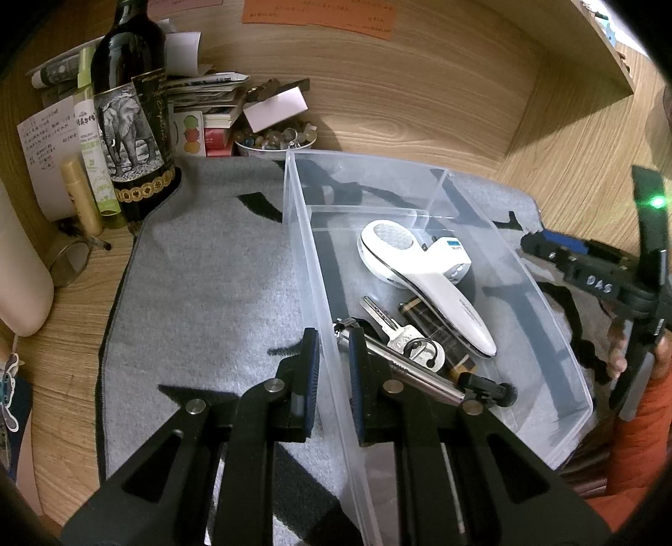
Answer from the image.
I want to know how far the surface at (x=193, y=115) is from the camera. [inches] Round it. Leave out the unit. -> 8
I want to know how far the surface at (x=478, y=363) is from the camera. [inches] Round it. Leave out the unit. -> 7
I want to know how far the surface at (x=238, y=219) is from the camera. [inches] Round it. Leave out the unit. -> 9
